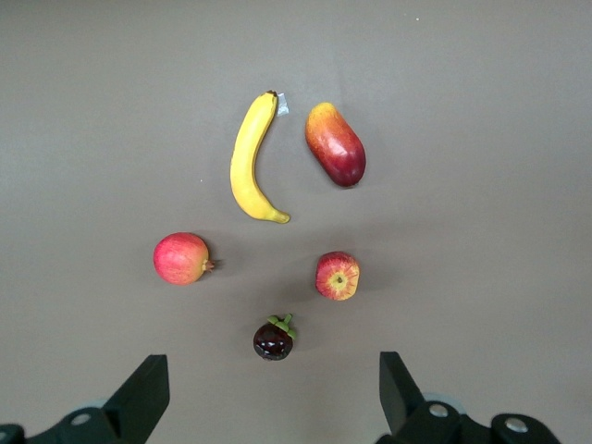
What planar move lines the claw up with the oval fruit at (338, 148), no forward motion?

right 62 mm; up 137 mm

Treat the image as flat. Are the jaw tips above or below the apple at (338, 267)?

below

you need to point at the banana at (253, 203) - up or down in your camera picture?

up

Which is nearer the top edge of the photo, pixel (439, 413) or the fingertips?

the fingertips

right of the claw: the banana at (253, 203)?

no

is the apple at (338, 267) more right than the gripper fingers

yes

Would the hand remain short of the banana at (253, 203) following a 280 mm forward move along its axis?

yes

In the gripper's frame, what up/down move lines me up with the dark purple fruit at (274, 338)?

down 140 mm

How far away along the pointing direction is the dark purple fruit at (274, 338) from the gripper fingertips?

366 mm

